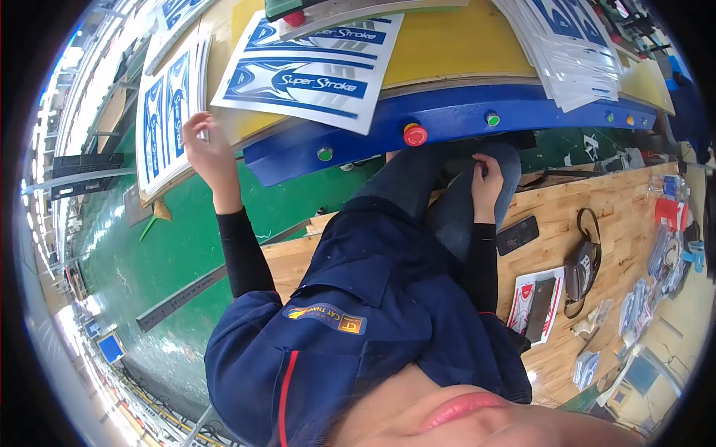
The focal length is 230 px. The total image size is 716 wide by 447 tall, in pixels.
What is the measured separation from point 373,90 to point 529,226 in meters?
0.584

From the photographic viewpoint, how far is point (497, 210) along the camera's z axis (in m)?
0.463

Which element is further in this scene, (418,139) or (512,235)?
(512,235)

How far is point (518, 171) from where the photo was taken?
1.624ft

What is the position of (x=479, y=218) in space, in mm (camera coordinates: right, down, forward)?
(224, -18, 443)

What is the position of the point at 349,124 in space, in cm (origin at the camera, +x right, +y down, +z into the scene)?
(-3.3, -15.3, 31.8)

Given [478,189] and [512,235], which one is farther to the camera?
[512,235]

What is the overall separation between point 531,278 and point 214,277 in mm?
955

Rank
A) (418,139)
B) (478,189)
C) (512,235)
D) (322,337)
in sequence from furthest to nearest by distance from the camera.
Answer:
(512,235) > (478,189) > (418,139) > (322,337)

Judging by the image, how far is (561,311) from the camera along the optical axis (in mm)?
632

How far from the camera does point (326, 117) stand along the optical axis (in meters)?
0.316

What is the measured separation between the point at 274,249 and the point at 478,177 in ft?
1.942

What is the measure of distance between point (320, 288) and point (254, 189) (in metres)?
1.383

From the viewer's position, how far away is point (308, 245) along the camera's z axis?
0.649 metres

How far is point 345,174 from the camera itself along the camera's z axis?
52.42 inches

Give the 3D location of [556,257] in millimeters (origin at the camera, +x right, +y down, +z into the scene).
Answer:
(636, 105, 596)

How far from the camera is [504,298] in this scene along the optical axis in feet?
2.116

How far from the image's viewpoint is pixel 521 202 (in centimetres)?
57.2

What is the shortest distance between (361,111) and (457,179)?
33.2 cm

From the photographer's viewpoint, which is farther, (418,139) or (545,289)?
(545,289)

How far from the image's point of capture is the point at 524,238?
1.925 feet

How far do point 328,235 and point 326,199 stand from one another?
0.925 metres

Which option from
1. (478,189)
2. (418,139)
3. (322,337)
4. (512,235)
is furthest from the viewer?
(512,235)
